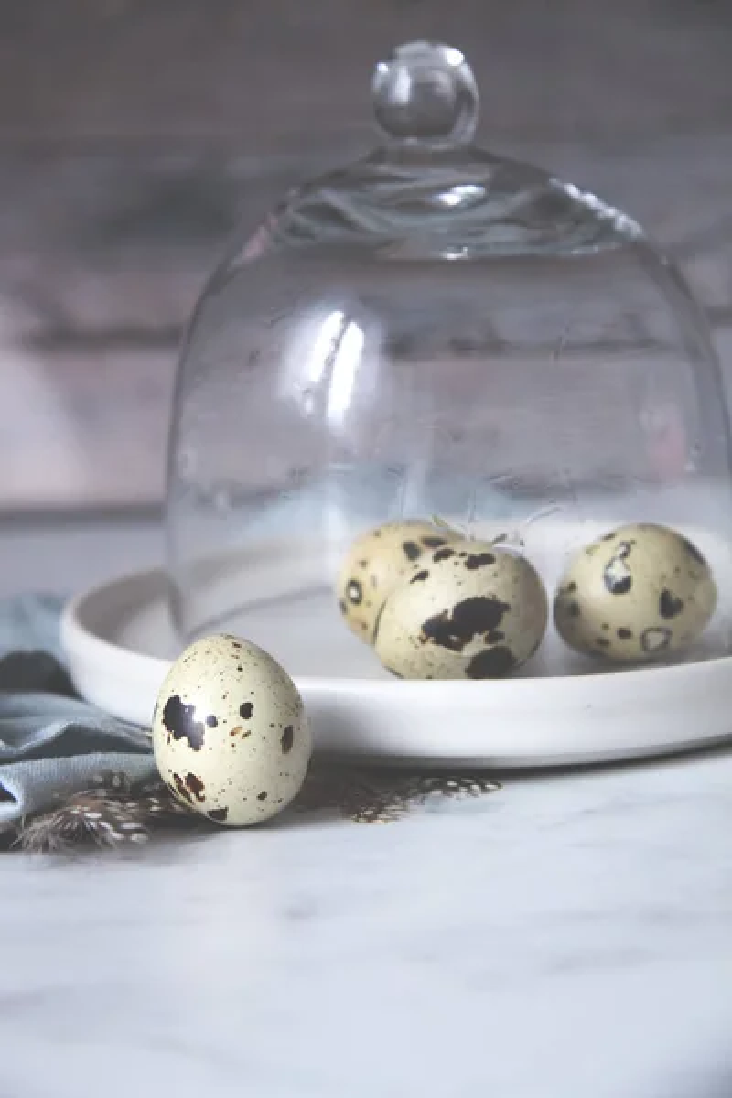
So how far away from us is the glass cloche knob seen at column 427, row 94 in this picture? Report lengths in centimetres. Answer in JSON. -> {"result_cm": 56.5}
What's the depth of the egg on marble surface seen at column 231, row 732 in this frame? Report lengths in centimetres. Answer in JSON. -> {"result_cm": 47.0}
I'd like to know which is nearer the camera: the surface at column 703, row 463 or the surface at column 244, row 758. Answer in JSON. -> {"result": "surface at column 244, row 758"}
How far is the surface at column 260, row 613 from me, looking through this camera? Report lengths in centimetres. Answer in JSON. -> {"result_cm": 58.4}
